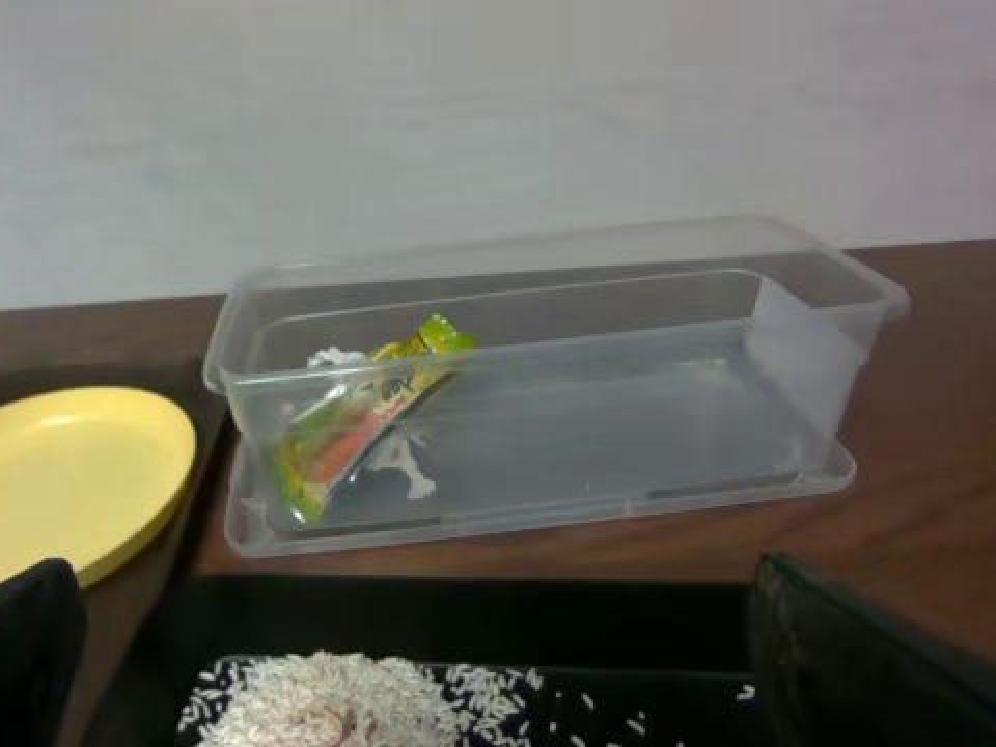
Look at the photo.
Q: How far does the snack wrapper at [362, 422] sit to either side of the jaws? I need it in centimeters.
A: left: 2.1 centimeters
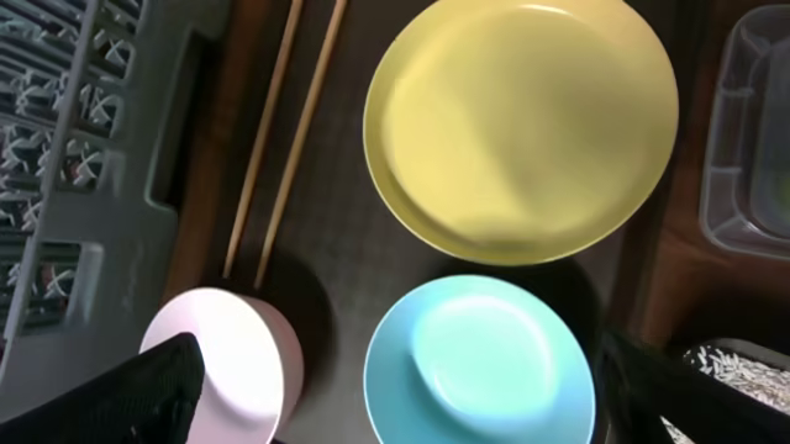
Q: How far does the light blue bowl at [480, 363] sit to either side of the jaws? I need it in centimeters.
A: right: 5.6 centimeters
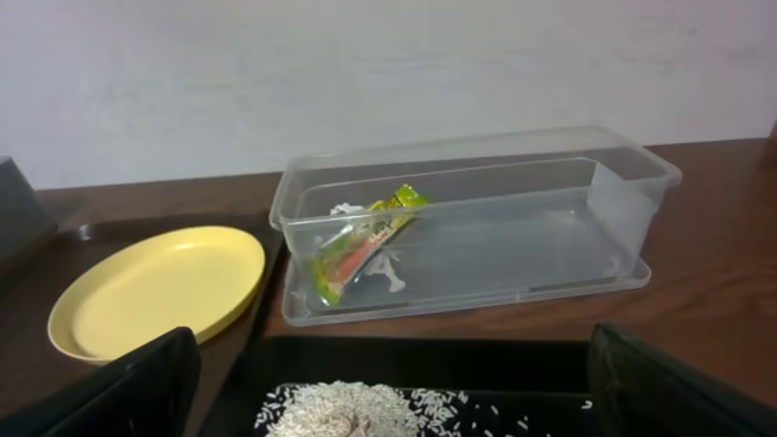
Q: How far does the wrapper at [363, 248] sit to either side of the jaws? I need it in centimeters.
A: left: 2.0 centimeters
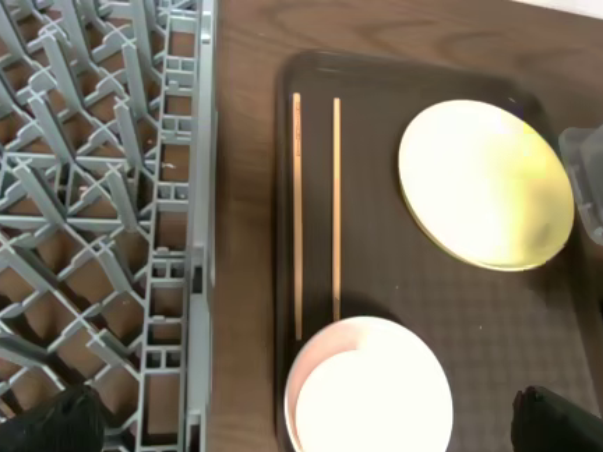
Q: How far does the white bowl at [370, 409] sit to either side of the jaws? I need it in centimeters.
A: right: 5.1 centimeters
